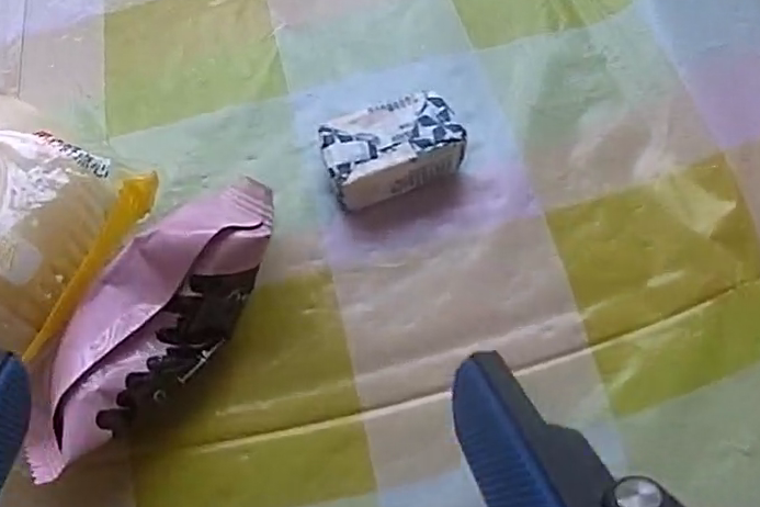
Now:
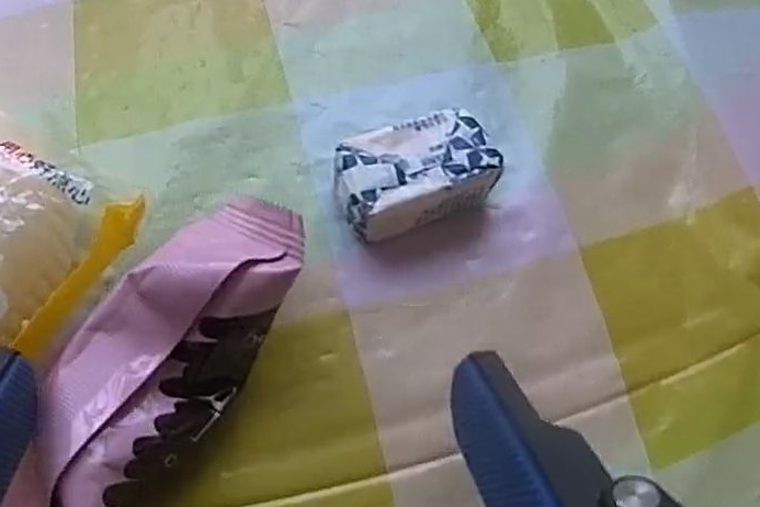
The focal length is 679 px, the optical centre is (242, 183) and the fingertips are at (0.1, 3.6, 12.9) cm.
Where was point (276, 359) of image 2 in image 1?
[264, 313]
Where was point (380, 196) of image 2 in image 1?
[353, 169]
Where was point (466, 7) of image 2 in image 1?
[450, 0]
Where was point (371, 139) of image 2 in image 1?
[349, 121]
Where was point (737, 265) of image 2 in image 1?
[704, 226]
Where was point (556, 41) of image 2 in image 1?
[531, 27]
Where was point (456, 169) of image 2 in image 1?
[422, 143]
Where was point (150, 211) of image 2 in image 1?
[164, 187]
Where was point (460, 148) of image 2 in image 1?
[426, 125]
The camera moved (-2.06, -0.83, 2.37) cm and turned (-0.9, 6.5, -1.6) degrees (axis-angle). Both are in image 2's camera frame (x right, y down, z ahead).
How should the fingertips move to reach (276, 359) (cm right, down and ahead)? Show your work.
Match in image 1: (264, 313)
Lens distortion: small
Corrected for the turn = (264, 313) rotated by (0.9, -6.5, 1.6) degrees = (183, 302)
Shift in x = 183 − 276 = -93 px
Pixels from centre = 183 − 242 = -59 px
Depth = (focal length × move right − pixels from centre × move ahead) / shift = (679 × (-2.06) − (-59) × 2.37) / (-93) = (-1398.74 − (-139.83)) / (-93) = -1258.91 / (-93) = 13.5 cm
Right of the camera = (x − centre x) × depth / focal length = (276 − 242) × 13.5 / 679 = 0.7 cm
Down from the camera = (y − centre y) × depth / focal length = (359 − 183) × 13.5 / 679 = 3.5 cm
From the fingertips = (right, down, depth) − fingertips = (0.7, 3.5, 13.5) − (0.1, 3.6, 12.9) = (0.6, -0.1, 0.6) cm
Would closing now pinch that exact spot? maybe
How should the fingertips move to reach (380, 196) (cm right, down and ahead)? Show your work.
Match in image 1: (353, 169)
Lens distortion: small
Corrected for the turn = (353, 169) rotated by (0.9, -6.5, 1.6) degrees = (276, 161)
Shift in x = 276 − 380 = -104 px
Pixels from centre = 276 − 242 = 34 px
Depth = (focal length × move right − pixels from centre × move ahead) / shift = (679 × (-2.06) − 34 × 2.37) / (-104) = (-1398.74 − 80.58) / (-104) = -1479.32 / (-104) = 14.2 cm
Right of the camera = (x − centre x) × depth / focal length = (380 − 242) × 14.2 / 679 = 2.9 cm
Down from the camera = (y − centre y) × depth / focal length = (196 − 183) × 14.2 / 679 = 0.3 cm
From the fingertips = (right, down, depth) − fingertips = (2.9, 0.3, 14.2) − (0.1, 3.6, 12.9) = (2.8, -3.3, 1.3) cm
Would closing now pinch that exact spot? no
